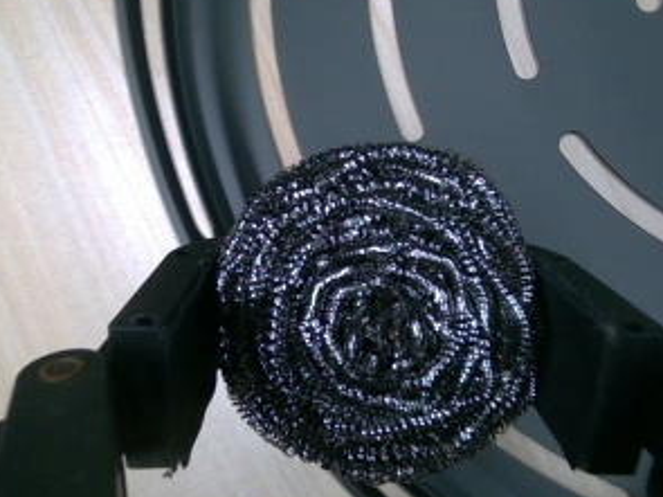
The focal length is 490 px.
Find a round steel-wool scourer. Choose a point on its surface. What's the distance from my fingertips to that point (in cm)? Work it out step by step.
Where the fingertips would meet: at (352, 264), depth ~ 11.2 cm
Round steel-wool scourer: at (378, 284), depth ~ 6.6 cm
Forward = object depth - fingertip depth = 6.6 - 11.2 = -4.6 cm
Right of the fingertips ~ 0.0 cm
Down from the fingertips ~ 0.0 cm
Total distance = sqrt(forward**2 + right**2 + down**2) = sqrt((-4.6)**2 + 0.0**2 + 0.0**2) = 4.6 cm
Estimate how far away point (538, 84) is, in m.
0.153
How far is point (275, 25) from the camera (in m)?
0.164
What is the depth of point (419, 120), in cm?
15.8
